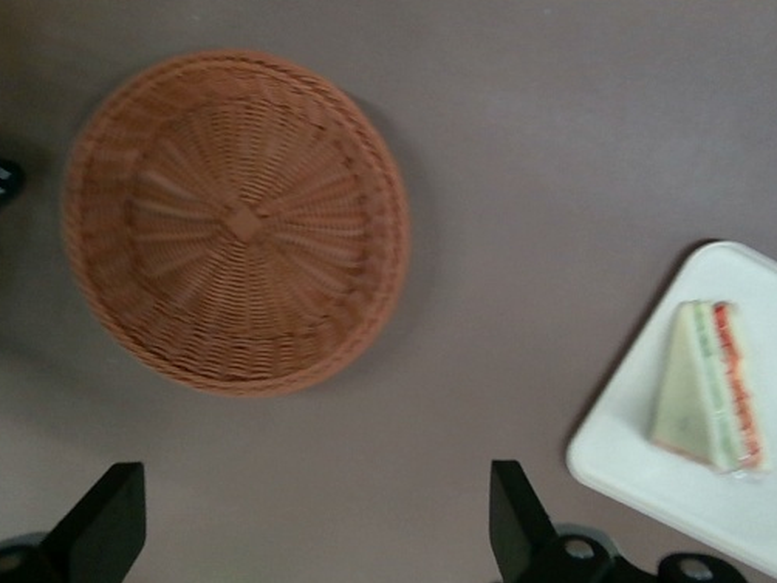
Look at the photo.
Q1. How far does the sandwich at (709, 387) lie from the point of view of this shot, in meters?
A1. 0.497 meters.

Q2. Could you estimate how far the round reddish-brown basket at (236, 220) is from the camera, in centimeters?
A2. 53.2 centimeters.

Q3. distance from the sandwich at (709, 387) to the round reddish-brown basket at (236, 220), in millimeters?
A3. 428 millimeters.

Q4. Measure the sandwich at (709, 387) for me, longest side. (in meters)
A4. 0.156 meters.

